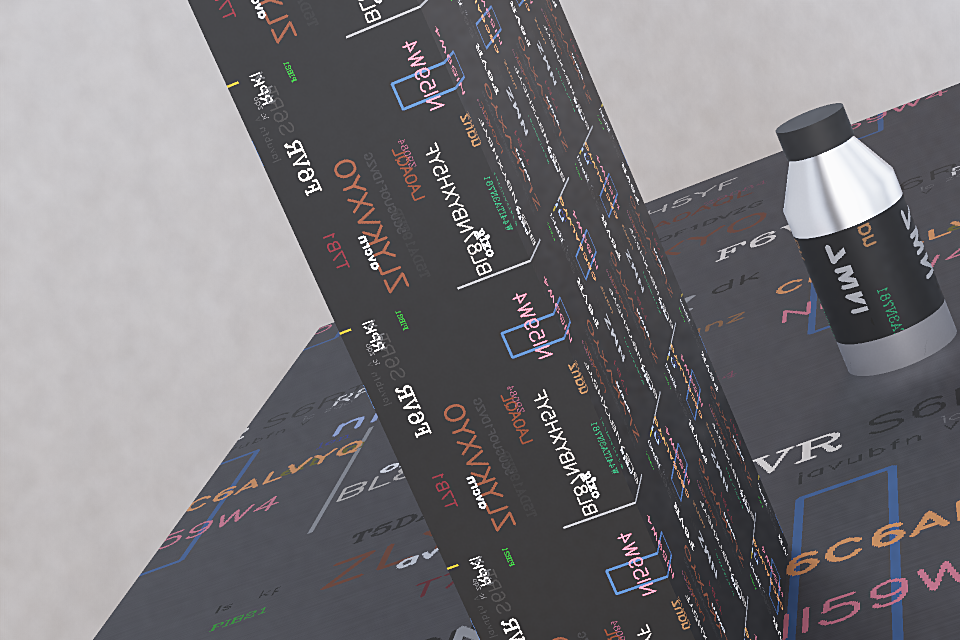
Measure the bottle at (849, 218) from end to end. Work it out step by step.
Real span ≈ 11.3 cm
Opposite edges: (807, 112), (908, 365)
Span in pixels = √((908 − 807)² + (365 − 112)²) = 272 px
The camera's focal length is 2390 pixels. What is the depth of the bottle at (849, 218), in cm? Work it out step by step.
Depth = focal length × real span ÷ span in pixels = 2390 × 11.3 ÷ 272 = 99.3 cm
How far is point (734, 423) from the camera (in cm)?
84.1
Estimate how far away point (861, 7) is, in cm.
511.2
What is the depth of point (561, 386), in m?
0.64
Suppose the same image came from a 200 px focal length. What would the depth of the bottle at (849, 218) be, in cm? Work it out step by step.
Depth = focal length × real span ÷ span in pixels = 200 × 11.3 ÷ 272 = 8.3 cm
